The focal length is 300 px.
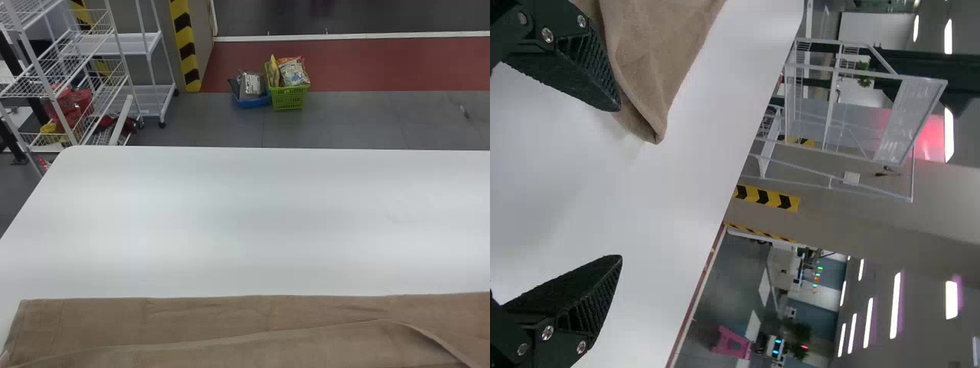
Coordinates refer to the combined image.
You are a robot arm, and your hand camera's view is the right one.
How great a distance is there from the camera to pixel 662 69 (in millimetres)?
341

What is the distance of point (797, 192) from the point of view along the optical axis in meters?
2.48

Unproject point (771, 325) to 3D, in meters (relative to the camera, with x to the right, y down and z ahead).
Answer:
(0.886, 3.872, 8.105)

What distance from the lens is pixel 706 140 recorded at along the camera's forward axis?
1.722 feet

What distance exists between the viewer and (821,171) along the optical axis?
2.56m

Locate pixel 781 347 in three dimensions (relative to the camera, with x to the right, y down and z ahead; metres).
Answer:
(1.114, 4.316, 7.803)

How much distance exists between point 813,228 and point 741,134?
213.5 cm

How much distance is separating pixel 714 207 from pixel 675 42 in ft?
1.13

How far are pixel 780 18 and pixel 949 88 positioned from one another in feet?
6.02

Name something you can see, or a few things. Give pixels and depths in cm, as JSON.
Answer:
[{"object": "towel", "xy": [655, 69], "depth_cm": 32.1}]

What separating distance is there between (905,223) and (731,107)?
2068mm

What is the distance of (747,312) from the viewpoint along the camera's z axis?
5.58 meters

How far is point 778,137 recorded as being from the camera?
110.17 inches

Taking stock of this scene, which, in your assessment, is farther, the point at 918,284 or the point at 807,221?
the point at 918,284

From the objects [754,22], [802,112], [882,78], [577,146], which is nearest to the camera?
[577,146]

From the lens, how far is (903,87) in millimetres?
1537

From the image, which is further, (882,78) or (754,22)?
(882,78)

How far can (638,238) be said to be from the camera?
38.8cm
